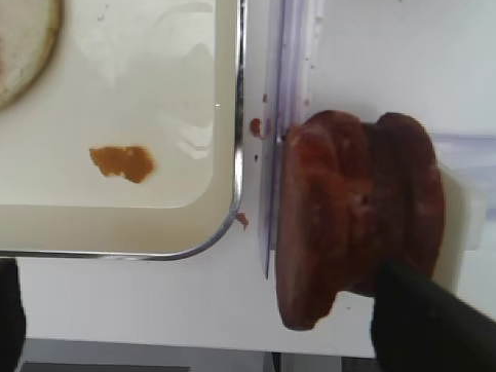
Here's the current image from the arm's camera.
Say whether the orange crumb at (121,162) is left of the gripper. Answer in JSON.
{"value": true}
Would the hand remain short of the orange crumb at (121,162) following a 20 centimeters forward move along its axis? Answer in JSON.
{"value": false}
